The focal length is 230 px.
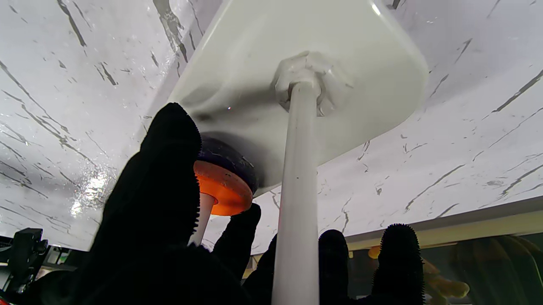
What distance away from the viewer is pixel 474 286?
414 millimetres

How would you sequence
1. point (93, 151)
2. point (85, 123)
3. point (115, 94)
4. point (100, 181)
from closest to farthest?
point (115, 94) → point (85, 123) → point (93, 151) → point (100, 181)

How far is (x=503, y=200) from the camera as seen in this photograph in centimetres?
24.0

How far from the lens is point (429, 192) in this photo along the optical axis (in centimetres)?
23.6

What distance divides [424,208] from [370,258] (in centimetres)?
35.0

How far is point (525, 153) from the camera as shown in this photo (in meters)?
0.17

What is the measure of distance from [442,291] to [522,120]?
44.5 cm

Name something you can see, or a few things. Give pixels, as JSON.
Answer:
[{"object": "dark ring", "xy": [231, 158]}, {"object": "orange ring", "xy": [225, 188]}]

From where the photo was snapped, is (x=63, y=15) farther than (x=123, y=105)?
No

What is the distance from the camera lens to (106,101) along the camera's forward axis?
158 mm

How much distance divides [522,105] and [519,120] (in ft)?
0.05

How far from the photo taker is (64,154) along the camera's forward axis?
0.22 metres

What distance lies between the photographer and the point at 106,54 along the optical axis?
128mm

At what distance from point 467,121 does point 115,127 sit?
252mm

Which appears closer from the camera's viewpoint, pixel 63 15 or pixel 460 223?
pixel 63 15

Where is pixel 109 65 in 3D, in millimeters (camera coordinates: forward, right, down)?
(134, -89, -55)

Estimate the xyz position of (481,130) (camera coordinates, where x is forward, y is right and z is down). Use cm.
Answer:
(15.8, 15.1, -2.0)

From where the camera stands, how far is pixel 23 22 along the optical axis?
115mm
